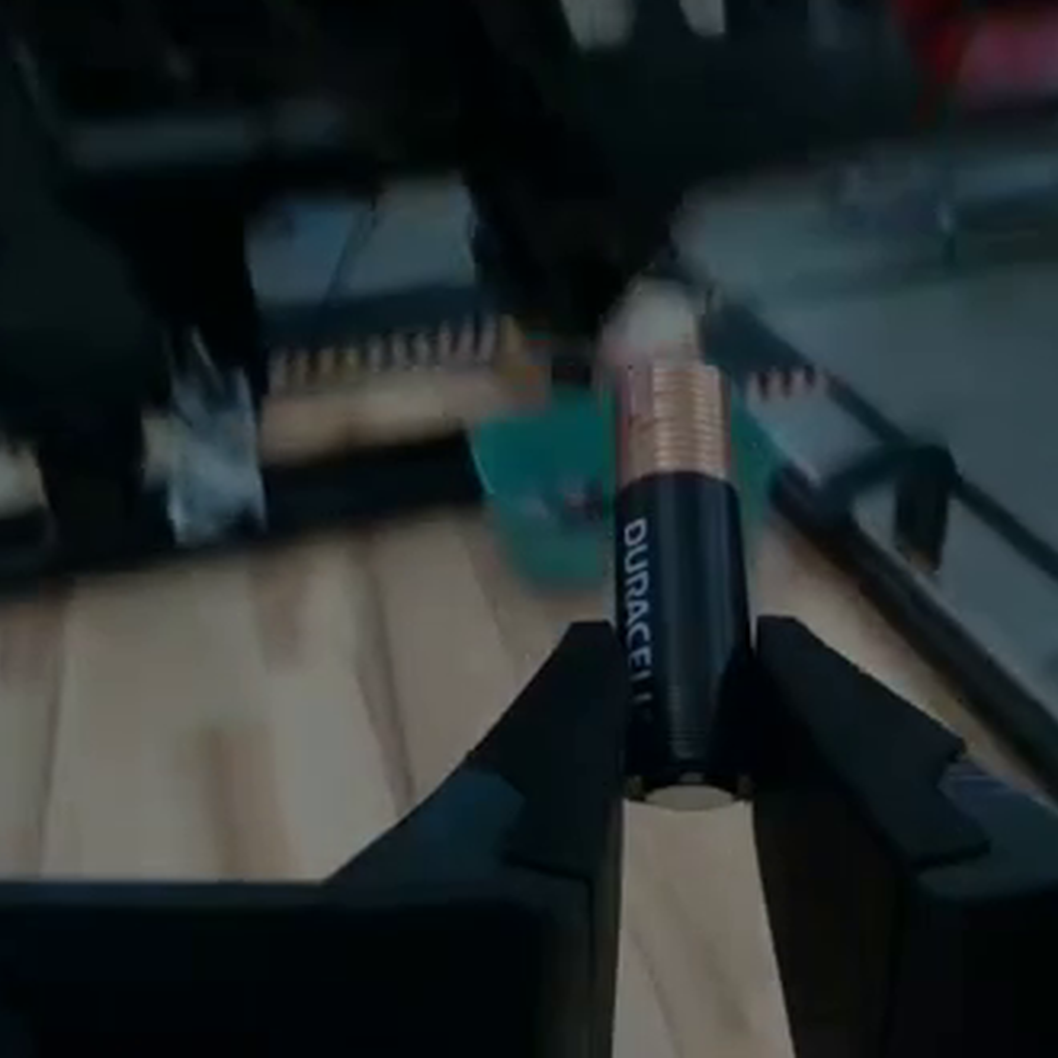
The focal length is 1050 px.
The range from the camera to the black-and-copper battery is 10 cm.
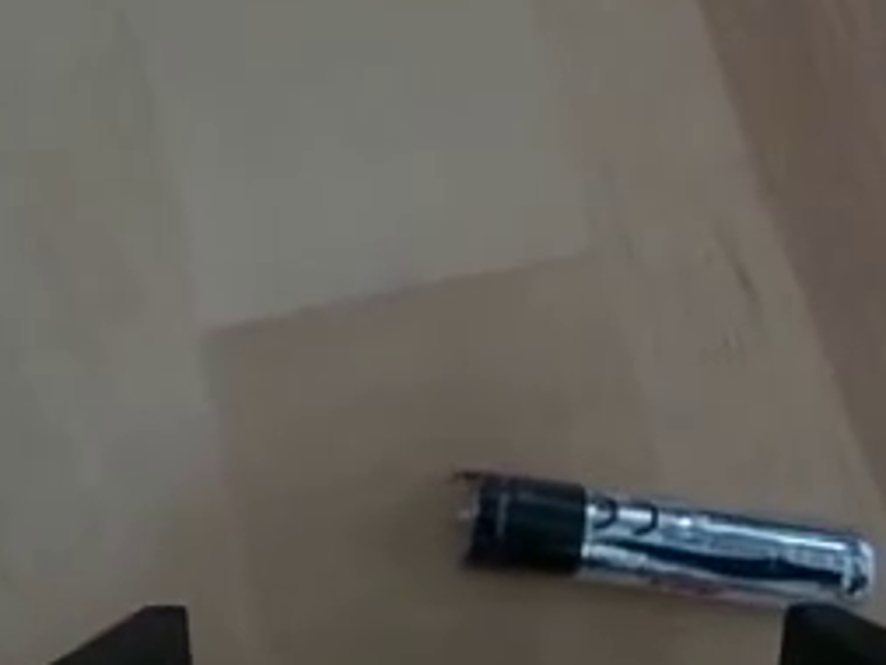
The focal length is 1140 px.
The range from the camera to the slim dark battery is 12 cm.
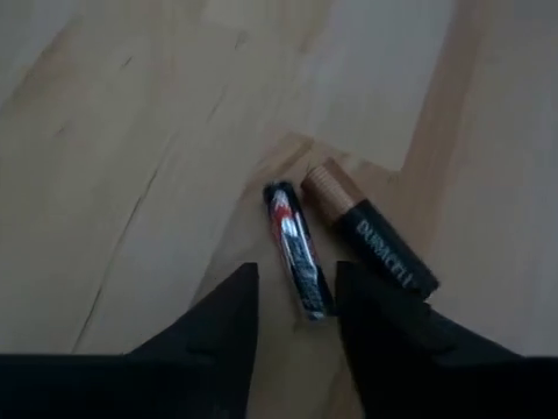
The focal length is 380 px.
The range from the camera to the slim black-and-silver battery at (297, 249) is 11 cm.
